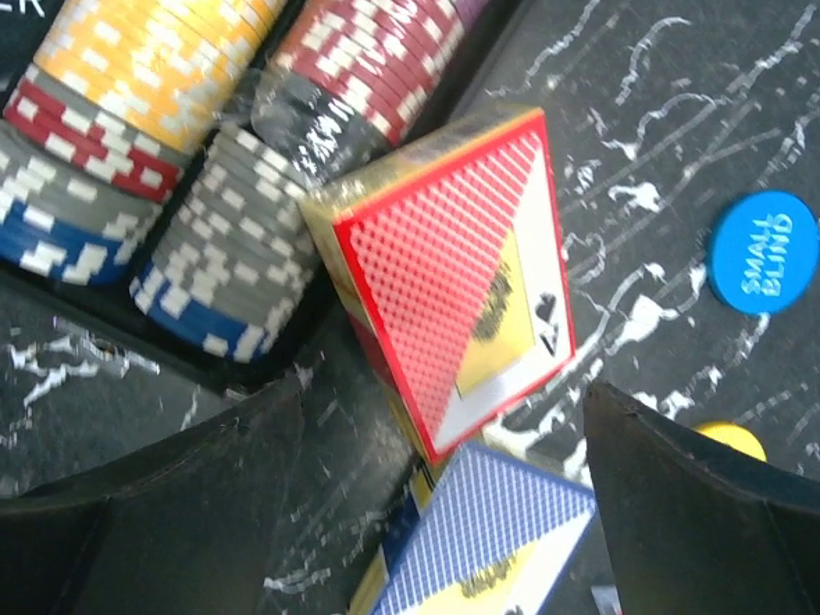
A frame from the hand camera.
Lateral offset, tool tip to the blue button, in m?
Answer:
0.131 meters right
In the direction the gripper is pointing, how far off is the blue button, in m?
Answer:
About 0.084 meters
